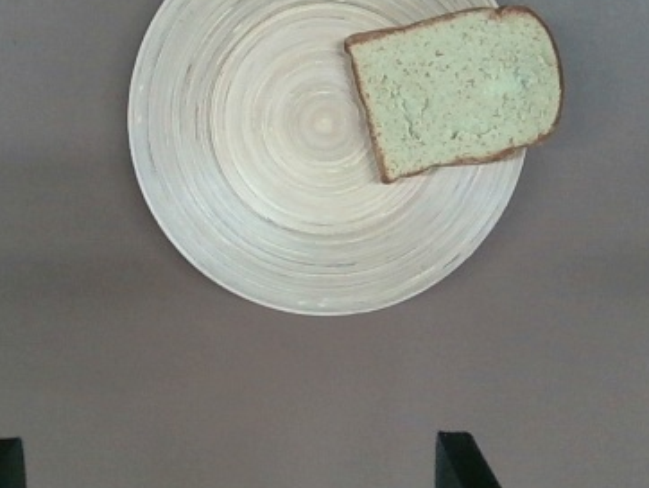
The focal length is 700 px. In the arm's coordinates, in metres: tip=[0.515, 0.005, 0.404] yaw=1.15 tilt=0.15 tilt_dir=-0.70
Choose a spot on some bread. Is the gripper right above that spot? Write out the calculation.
Bread: at (458, 88)
Going straight down, the gripper lands at: (285, 146)
Gap right in the image ~ 0.126 m
Gap up in the image ~ 0.048 m
Image right, in the arm's axes = (cos(yaw), sin(yaw)) = (cos(1.15), sin(1.15)) = (0.408, 0.913)
Image up, in the arm's axes = (-sin(yaw), cos(yaw)) = (-0.913, 0.408)
Move = gap right * image right + gap up * image up = 0.126 * (0.408, 0.913) + 0.048 * (-0.913, 0.408) = (0.008, 0.135) m
Goal = tip + move = (0.515, 0.005) + (0.008, 0.135) = (0.523, 0.140) m
Length of the move = sqrt(0.008**2 + 0.135**2) = 0.135 m
Lined up (within 0.02 m)? 0.135 >= 0.02, so no
